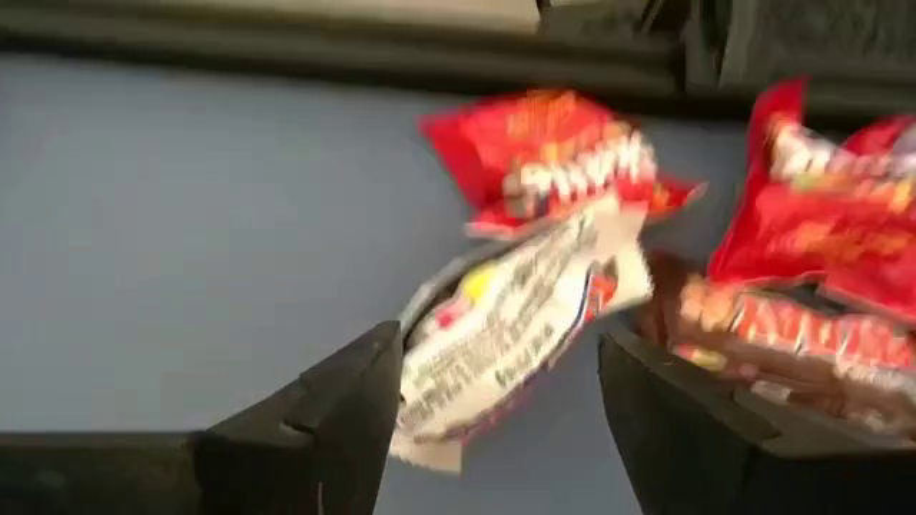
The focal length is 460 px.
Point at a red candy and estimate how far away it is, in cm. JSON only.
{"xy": [822, 229], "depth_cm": 13.0}
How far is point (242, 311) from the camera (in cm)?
15.7
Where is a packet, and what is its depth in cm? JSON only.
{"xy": [548, 281], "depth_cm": 12.9}
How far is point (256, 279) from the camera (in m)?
0.159
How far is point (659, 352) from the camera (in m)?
0.089
